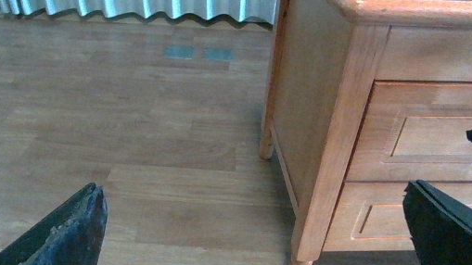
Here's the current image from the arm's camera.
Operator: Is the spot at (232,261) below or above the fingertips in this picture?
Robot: Below
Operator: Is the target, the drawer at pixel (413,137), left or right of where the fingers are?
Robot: Right
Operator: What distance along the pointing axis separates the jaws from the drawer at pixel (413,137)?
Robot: 31.7 cm
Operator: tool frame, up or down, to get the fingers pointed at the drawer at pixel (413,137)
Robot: Down
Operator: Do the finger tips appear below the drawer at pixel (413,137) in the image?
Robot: Yes
